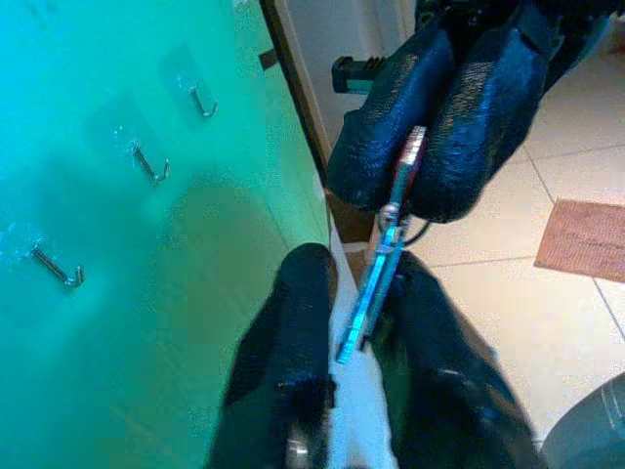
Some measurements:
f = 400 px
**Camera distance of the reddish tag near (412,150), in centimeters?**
Its depth is about 7.9 cm.

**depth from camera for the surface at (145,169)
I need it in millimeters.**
The camera is 242 mm from the surface at (145,169).

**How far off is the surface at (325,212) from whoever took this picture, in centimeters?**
Depth: 58.2 cm.

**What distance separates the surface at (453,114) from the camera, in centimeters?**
Roughly 7.9 cm from the viewpoint.

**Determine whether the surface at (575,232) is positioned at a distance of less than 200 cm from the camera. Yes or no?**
yes

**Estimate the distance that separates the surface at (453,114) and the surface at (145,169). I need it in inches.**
It comes to 8.2 in.

